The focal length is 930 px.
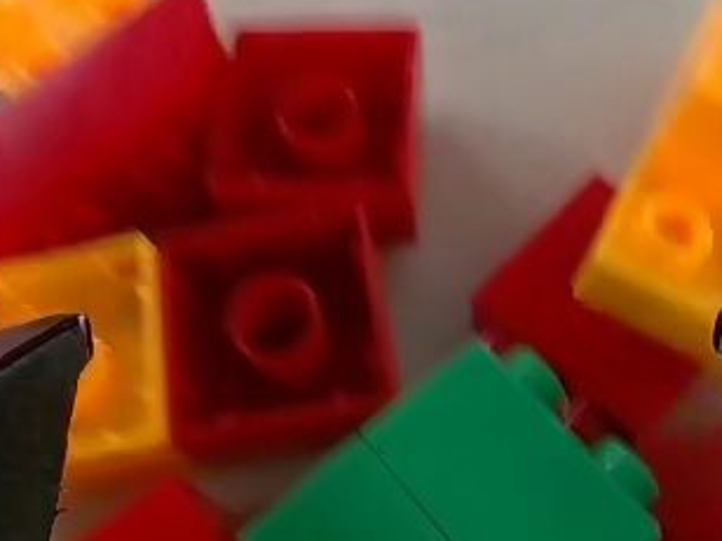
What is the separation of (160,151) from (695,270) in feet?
0.245

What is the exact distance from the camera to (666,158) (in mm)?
126

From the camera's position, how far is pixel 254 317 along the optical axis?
0.128 metres

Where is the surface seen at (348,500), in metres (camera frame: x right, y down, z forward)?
(-0.002, 0.027, 0.110)

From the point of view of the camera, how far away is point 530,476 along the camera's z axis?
0.109 m

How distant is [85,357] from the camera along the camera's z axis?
97 mm

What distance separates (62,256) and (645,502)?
8.2 cm

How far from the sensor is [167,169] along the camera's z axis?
5.31 inches

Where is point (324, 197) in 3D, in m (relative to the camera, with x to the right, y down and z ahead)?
(-0.005, -0.010, 0.132)

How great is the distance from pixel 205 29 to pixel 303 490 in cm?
6.7

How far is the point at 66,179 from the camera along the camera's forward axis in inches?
4.92

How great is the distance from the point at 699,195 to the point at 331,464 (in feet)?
0.205

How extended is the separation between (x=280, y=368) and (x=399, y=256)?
0.033m

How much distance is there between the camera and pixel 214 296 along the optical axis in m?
0.132

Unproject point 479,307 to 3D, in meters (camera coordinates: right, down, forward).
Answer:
(0.017, 0.005, 0.130)

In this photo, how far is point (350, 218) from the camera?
0.428 ft

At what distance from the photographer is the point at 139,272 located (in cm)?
12.2

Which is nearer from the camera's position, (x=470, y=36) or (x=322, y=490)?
(x=322, y=490)

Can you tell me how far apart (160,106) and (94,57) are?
0.037ft
